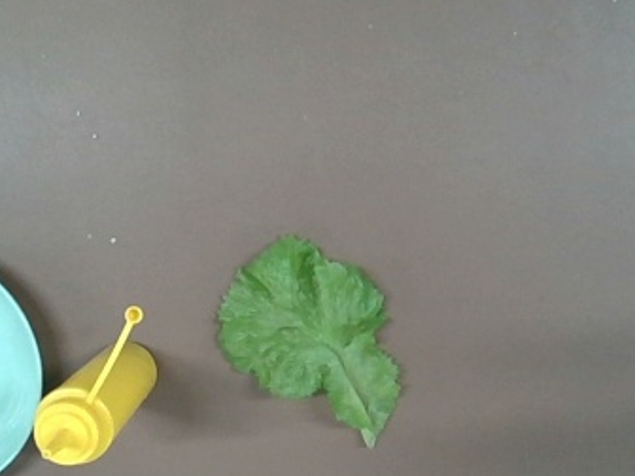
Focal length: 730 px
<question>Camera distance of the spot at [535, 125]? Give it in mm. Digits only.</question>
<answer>547</answer>
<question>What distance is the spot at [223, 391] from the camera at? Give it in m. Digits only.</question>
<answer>0.554</answer>
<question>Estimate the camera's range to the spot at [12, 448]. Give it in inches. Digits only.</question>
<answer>20.8</answer>
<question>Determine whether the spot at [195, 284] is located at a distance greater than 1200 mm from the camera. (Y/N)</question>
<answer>N</answer>
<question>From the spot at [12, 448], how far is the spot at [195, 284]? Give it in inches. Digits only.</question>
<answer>7.4</answer>
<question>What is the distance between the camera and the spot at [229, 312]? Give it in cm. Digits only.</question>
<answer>54.6</answer>
